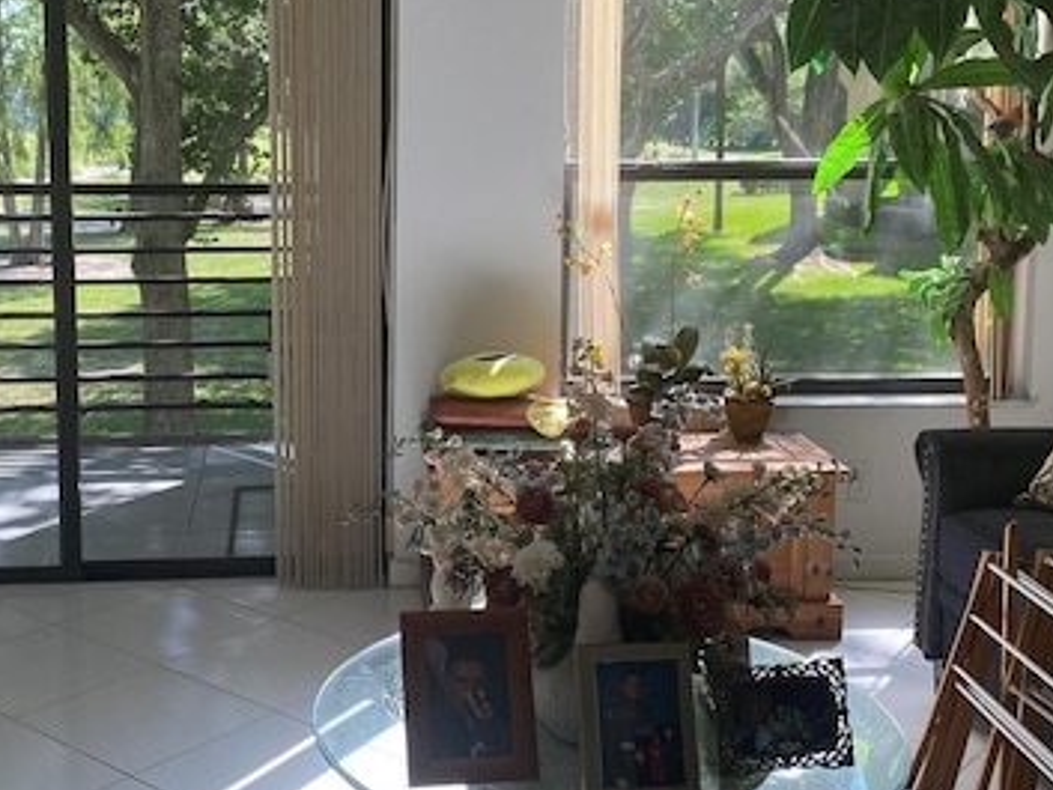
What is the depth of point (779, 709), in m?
2.205
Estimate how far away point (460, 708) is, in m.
2.182
